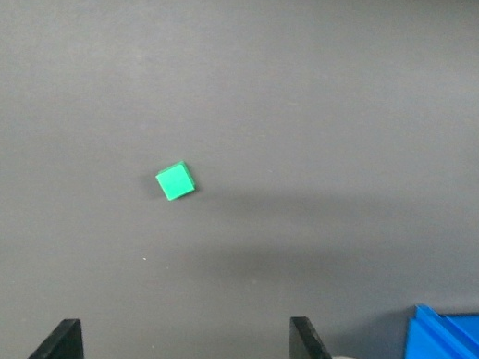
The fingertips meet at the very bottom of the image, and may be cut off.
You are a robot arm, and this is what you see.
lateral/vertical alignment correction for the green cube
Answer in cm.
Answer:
left 3.3 centimeters, up 7.0 centimeters
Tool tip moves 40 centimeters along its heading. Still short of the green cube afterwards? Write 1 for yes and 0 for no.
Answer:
0
